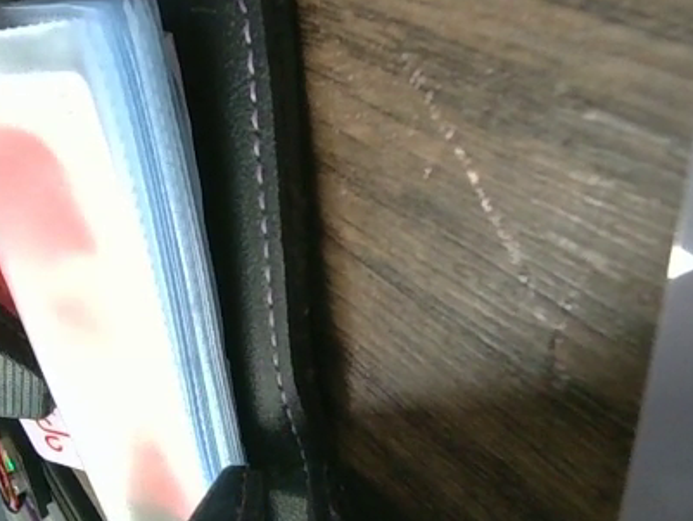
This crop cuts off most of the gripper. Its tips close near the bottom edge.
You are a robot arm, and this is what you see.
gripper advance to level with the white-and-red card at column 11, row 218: 0.02 metres.
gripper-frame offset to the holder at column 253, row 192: Left by 0.00 metres, up by 0.05 metres, back by 0.00 metres.
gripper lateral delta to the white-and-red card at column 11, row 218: Left by 0.04 metres.
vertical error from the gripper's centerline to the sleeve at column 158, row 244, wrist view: Up by 0.04 metres.
